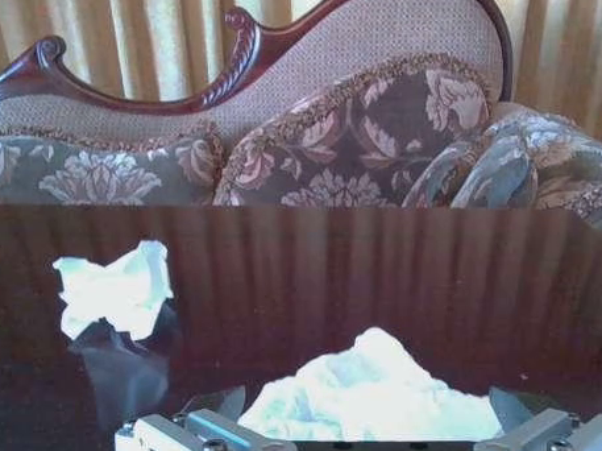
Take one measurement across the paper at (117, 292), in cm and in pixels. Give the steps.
True span ≈ 6.0 cm
Edge pixels: (64, 300), (168, 286)
Span in the image = sqrt((168 - 64)^2 + (300 - 286)^2) = 105 px
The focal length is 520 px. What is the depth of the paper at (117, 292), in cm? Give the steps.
Distance = focal length * true span / span in the image = 520 * 6.0 / 105 = 29.7 cm
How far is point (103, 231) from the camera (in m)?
0.453
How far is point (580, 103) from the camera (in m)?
2.094
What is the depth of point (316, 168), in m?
1.359
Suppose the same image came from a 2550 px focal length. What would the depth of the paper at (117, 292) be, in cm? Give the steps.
Distance = focal length * true span / span in the image = 2550 * 6.0 / 105 = 145.7 cm
